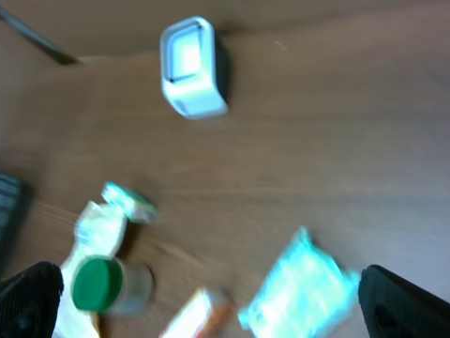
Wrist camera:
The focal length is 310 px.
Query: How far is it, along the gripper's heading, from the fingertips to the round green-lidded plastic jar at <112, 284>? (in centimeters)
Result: 19.7 centimeters.
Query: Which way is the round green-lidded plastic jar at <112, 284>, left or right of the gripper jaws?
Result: Left.
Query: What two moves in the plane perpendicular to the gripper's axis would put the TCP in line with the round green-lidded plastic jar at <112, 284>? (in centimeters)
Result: 12.3 centimeters to the left; 20.5 centimeters down.
